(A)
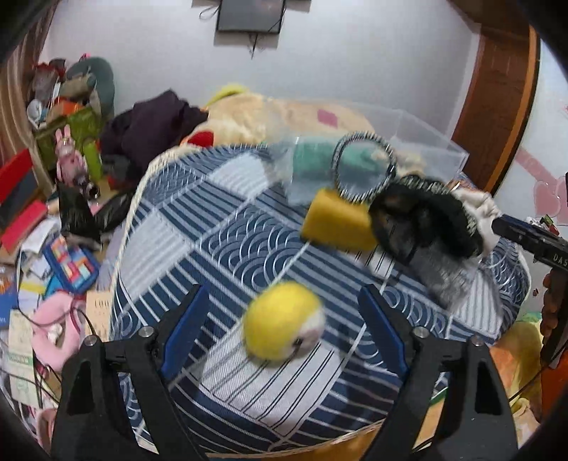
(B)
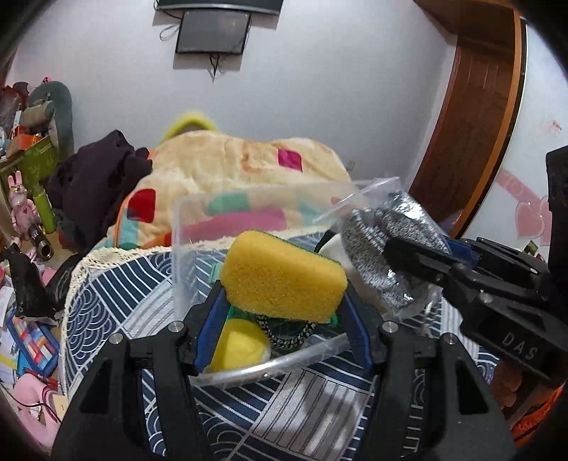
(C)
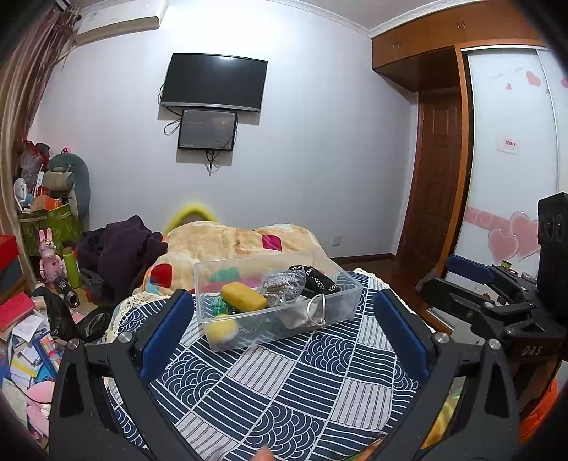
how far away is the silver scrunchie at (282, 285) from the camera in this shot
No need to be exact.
31 centimetres

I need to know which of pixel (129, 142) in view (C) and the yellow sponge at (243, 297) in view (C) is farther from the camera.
Pixel (129, 142) in view (C)

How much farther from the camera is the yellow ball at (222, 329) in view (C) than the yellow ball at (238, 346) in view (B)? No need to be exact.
14 centimetres

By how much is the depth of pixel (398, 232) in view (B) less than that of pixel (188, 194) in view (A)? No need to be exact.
10 centimetres

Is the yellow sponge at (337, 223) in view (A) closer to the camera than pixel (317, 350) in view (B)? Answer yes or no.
No

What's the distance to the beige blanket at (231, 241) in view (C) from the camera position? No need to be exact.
86 centimetres

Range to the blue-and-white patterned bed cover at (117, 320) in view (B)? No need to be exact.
15 centimetres

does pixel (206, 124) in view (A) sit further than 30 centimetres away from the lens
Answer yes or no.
Yes

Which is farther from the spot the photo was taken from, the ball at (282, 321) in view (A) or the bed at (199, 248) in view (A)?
The bed

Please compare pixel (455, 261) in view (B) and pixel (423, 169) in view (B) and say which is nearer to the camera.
Pixel (455, 261) in view (B)

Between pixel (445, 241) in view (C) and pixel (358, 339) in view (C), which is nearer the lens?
Pixel (358, 339) in view (C)

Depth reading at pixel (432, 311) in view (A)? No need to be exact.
14 centimetres

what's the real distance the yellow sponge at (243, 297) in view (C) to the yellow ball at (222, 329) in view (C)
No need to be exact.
6 centimetres

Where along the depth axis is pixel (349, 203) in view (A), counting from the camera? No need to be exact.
17 centimetres

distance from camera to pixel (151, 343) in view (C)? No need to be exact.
7 centimetres

